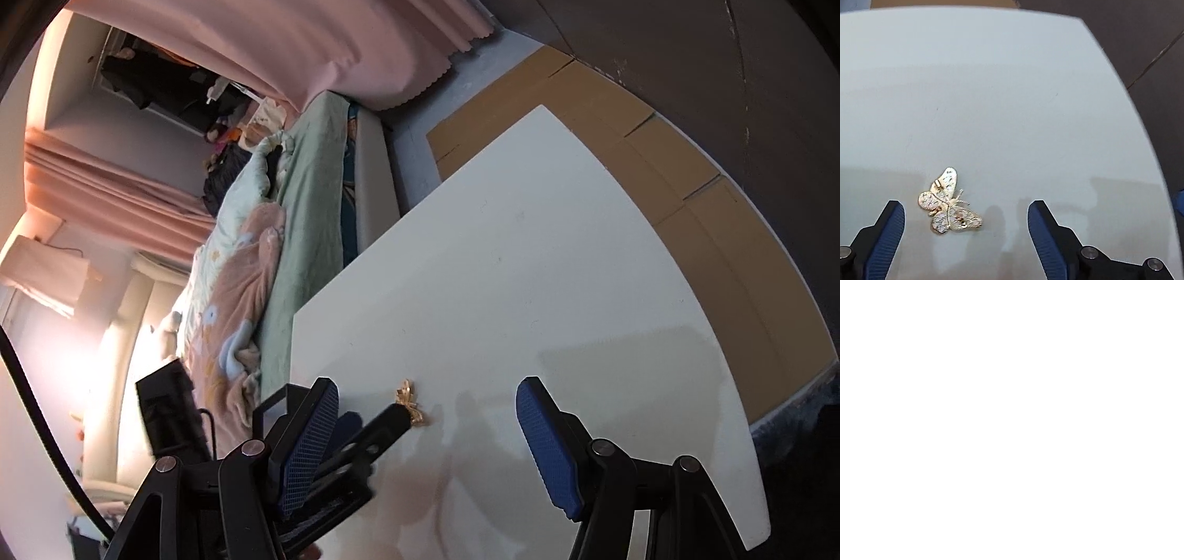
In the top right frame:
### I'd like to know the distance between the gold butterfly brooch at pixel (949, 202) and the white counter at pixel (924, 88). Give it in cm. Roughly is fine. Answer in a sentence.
Measured in 3D, the distance from the gold butterfly brooch at pixel (949, 202) to the white counter at pixel (924, 88) is 9 centimetres.

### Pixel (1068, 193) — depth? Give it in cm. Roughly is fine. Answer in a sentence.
Pixel (1068, 193) appears at a camera distance of 18 centimetres.

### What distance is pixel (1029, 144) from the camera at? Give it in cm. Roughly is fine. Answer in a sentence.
The depth of pixel (1029, 144) is 18 centimetres.

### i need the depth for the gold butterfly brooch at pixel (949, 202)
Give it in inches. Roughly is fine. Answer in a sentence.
The gold butterfly brooch at pixel (949, 202) is at a depth of 6 inches.

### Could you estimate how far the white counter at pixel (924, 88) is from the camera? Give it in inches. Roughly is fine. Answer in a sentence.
The z-distance from the camera to the white counter at pixel (924, 88) is 7 inches.

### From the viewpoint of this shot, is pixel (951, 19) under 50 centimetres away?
Yes.

